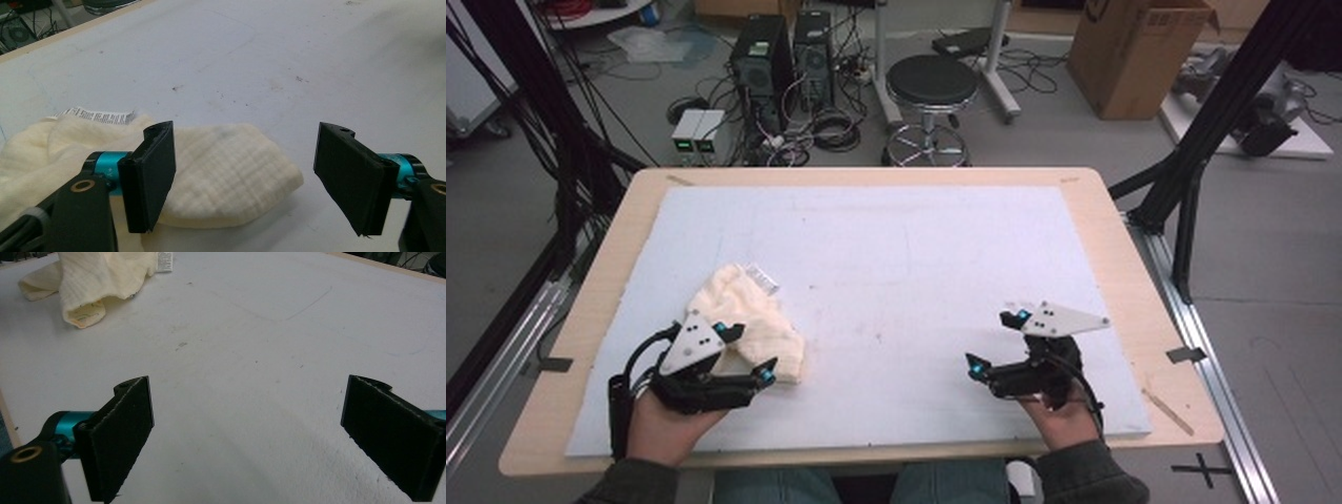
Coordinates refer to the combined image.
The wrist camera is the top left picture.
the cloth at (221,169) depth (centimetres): 15.2
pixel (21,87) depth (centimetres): 29.4
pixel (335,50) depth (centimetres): 30.0
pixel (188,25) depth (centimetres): 37.1
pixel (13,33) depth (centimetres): 131.6
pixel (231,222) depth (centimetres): 14.7
